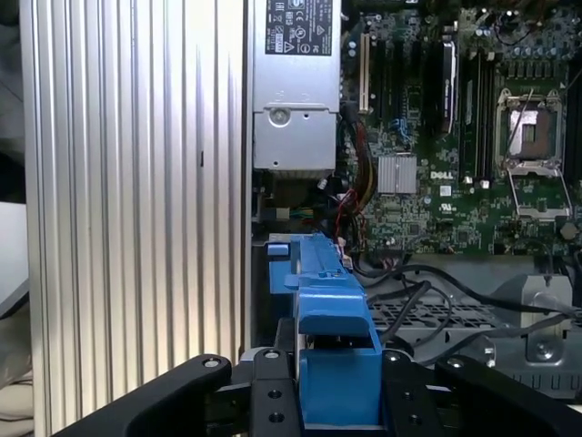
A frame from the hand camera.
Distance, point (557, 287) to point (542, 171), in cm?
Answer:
About 14.5 cm
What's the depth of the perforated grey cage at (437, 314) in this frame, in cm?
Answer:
About 39.6 cm
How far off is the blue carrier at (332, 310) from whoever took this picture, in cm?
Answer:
About 10.2 cm
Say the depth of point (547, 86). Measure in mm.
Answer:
About 417 mm
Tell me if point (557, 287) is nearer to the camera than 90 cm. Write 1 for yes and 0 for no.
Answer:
1
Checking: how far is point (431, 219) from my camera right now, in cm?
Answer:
About 42.6 cm
